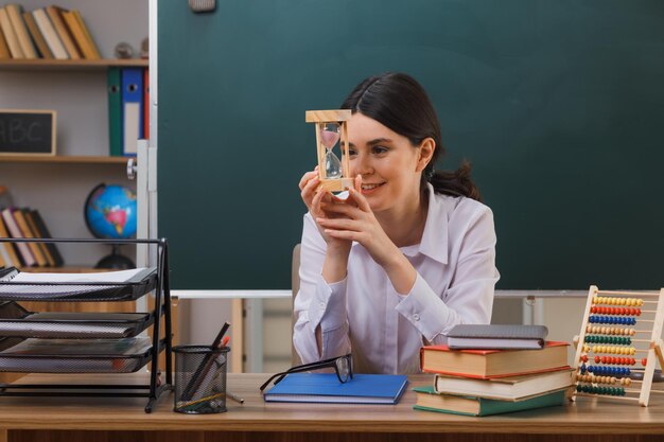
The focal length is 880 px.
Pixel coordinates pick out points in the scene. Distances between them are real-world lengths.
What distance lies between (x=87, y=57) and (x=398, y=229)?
2.72 m

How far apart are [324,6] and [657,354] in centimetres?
185

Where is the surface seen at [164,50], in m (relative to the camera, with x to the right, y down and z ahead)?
(-0.56, -0.58, 2.98)

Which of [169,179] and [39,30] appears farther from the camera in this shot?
[39,30]

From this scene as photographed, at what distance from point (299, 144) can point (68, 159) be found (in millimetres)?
1796

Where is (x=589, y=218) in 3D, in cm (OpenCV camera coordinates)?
(86, -1, 296)

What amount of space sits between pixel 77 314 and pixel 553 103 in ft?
6.42

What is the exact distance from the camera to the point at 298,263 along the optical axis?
7.52 ft

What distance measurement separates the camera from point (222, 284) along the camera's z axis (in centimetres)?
298

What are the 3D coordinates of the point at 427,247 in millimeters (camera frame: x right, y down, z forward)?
(227, 63, 2090)

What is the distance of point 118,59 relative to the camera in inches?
169

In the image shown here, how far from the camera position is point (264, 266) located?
2.99 meters

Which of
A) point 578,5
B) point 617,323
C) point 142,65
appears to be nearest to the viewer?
point 617,323

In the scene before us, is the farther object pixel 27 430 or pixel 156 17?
pixel 156 17

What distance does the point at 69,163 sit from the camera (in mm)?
4629

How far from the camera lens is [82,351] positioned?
142 centimetres

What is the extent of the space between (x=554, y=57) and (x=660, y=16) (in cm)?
38

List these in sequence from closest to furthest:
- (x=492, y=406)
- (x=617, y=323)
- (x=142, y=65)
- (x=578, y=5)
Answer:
(x=492, y=406) < (x=617, y=323) < (x=578, y=5) < (x=142, y=65)

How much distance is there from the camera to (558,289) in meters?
2.95

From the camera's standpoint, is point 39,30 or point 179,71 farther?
point 39,30

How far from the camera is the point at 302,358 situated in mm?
2025

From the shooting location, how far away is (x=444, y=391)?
1.34 metres

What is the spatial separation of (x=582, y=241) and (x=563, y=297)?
200 millimetres
